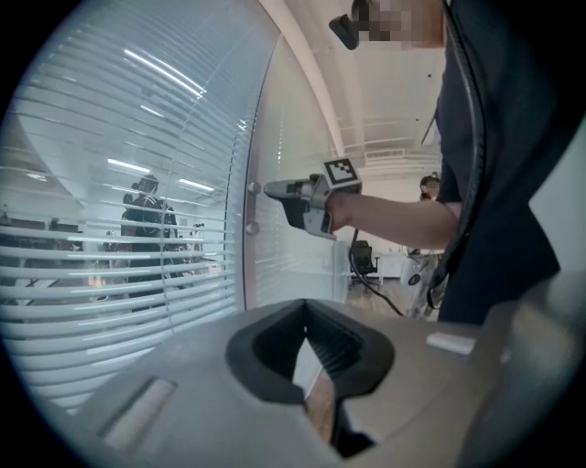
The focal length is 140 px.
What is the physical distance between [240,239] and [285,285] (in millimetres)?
227

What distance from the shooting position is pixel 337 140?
2335 millimetres

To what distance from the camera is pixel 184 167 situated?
18.4 cm

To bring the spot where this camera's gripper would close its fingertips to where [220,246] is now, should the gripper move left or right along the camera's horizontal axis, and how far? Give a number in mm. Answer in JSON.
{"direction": "left", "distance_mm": 154}

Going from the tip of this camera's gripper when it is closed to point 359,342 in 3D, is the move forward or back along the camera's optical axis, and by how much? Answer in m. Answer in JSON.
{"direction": "back", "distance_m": 0.057}

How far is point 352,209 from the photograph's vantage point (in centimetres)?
24.0

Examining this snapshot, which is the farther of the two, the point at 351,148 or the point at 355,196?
the point at 351,148

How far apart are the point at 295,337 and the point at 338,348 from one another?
34mm

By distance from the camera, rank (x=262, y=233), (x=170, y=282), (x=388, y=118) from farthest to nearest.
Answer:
(x=388, y=118) → (x=262, y=233) → (x=170, y=282)

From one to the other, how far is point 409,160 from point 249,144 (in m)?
3.507

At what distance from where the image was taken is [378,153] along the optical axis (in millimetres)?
2518

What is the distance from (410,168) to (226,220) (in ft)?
11.596

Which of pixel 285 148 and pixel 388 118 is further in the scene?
pixel 388 118

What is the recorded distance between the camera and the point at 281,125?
0.452 m

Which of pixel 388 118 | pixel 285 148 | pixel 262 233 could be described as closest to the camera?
pixel 262 233

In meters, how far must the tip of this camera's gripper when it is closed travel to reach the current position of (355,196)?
0.206

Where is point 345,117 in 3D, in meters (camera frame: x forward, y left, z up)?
(1.962, -0.874, 2.058)

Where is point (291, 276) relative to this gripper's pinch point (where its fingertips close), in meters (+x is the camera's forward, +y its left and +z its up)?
(0.359, 0.025, -0.100)

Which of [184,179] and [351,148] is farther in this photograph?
[351,148]

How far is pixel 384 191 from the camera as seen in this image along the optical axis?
2.795m

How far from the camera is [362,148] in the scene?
2.620m

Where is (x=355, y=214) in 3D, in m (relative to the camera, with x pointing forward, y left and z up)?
(0.243, -0.109, 0.034)

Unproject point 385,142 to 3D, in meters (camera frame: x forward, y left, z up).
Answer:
(2.320, -1.870, 1.921)

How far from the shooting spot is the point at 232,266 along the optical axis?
263 mm

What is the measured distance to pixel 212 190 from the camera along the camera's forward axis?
23.4cm

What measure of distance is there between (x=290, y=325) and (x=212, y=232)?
0.223m

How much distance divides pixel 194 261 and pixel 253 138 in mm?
323
